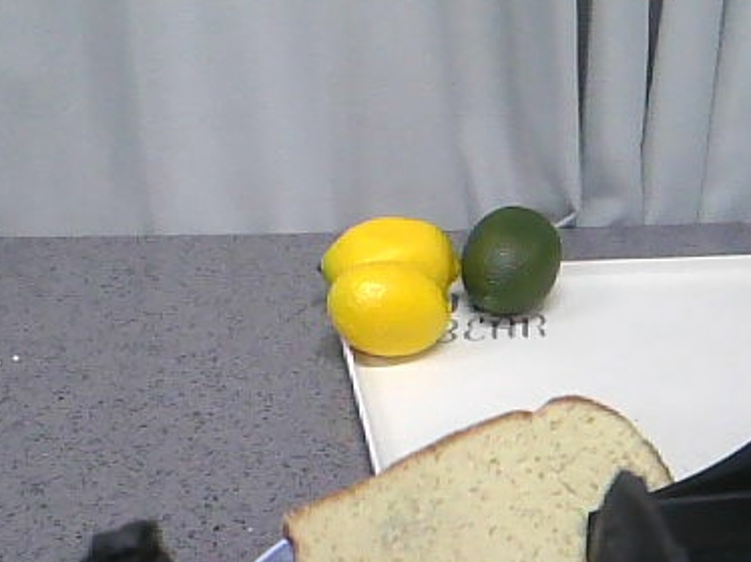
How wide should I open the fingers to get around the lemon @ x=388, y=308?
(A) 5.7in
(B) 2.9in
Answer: (B)
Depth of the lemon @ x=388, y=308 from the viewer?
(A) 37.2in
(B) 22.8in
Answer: (B)
